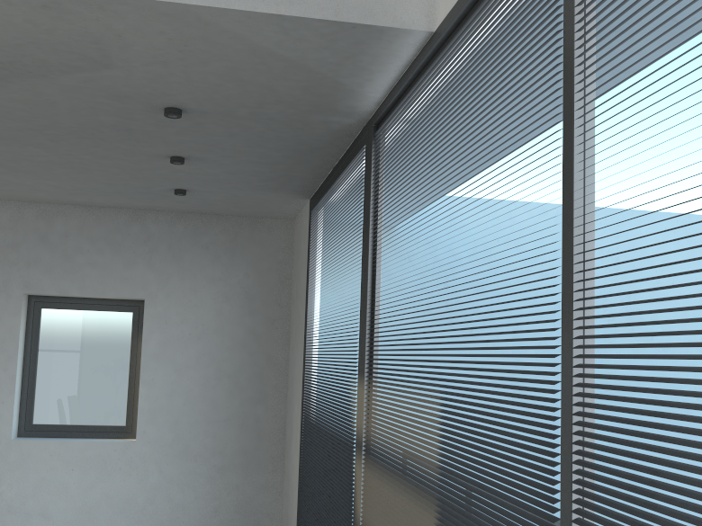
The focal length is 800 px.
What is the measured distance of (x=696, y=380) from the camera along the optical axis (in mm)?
1193

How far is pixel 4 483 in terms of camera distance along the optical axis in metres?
5.88

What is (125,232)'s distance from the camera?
6251 millimetres

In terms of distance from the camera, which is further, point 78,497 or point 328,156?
point 78,497

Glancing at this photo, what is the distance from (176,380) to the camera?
620 centimetres

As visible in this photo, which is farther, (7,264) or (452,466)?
(7,264)

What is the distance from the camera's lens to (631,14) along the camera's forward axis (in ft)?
4.69

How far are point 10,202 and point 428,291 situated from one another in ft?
14.8

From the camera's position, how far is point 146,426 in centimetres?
612

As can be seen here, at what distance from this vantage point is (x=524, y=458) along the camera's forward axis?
1.76 metres

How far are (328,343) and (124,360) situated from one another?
2.46 metres

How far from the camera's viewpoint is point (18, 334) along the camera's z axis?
6.01 metres

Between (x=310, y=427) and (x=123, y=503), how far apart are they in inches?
76.1

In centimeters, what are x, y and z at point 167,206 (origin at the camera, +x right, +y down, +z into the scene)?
(-140, -43, 610)

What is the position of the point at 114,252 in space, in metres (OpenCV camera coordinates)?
(-1.84, -0.08, 6.22)

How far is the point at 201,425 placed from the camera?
244 inches

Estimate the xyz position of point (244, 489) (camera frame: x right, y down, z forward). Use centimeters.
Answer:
(-83, 177, 620)

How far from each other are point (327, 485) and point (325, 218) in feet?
5.24

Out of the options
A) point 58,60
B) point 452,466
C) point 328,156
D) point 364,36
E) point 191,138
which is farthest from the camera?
point 328,156

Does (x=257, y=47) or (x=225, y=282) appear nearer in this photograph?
(x=257, y=47)

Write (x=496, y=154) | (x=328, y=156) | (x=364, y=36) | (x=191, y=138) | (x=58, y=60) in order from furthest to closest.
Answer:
1. (x=328, y=156)
2. (x=191, y=138)
3. (x=58, y=60)
4. (x=364, y=36)
5. (x=496, y=154)

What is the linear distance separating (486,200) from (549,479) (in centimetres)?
83

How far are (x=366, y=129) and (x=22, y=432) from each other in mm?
4014
